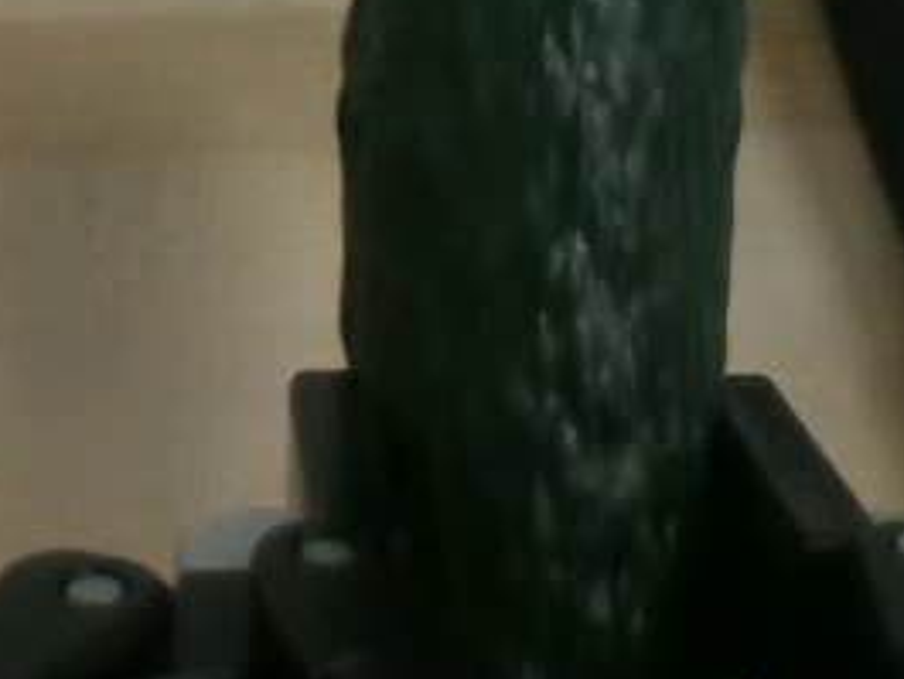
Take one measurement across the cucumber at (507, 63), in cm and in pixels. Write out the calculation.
Physical size ≈ 3.2 cm
Endpoints: (342, 53), (736, 79)
Size in pixels = √((736 - 342)² + (79 - 53)²) = 395 px
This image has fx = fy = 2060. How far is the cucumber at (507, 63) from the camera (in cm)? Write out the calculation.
Distance from the camera = focal length · physical size / size in pixels = 2060 · 3.2 / 395 = 16.7 cm
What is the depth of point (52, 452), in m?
0.314
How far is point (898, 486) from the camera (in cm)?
31.9
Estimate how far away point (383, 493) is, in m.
0.151
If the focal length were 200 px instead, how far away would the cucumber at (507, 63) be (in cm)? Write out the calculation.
Distance from the camera = focal length · physical size / size in pixels = 200 · 3.2 / 395 = 1.6 cm
